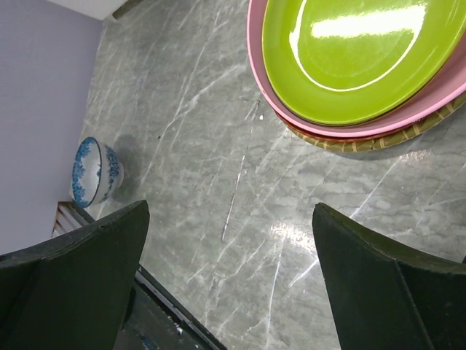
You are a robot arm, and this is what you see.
### Which way should the green plate near <345, 60> slide to reach the nearer side edge of the photo, left or right?
right

### Would nudging the camera rightward bring the green plate near <345, 60> closer to the middle of the view?
yes

